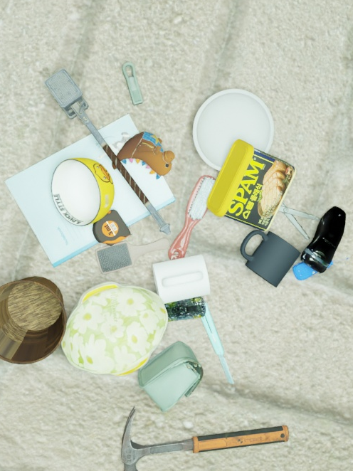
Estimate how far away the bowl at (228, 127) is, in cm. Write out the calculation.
Opposite edges: (192, 129), (274, 129)
Real size across the view ≈ 14.8 cm
Size in the image = 274 - 192 = 82 px
Focal length ≈ 650 px
Distance = focal length * real size / size in the image = 650 * 14.8 / 82 = 117.3 cm
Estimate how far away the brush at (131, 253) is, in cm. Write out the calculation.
Opposite edges: (98, 262), (169, 240)
Real size across the view ≈ 13.4 cm
Size in the image = sqrt((169 - 98)^2 + (262 - 240)^2) = 74 px
Distance = focal length * real size / size in the image = 650 * 13.4 / 74 = 117.7 cm
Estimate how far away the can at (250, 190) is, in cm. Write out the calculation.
Opposite edges: (267, 153), (234, 220)
Real size across the view ≈ 13.1 cm
Size in the image = sqrt((267 - 234)^2 + (220 - 153)^2) = 75 px
Distance = focal length * real size / size in the image = 650 * 13.1 / 75 = 113.5 cm
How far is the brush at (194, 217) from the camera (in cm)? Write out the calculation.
Opposite edges: (209, 175), (176, 259)
Real size across the view ≈ 16.4 cm
Size in the image = sqrt((209 - 176)^2 + (259 - 175)^2) = 90 px
Distance = focal length * real size / size in the image = 650 * 16.4 / 90 = 118.4 cm
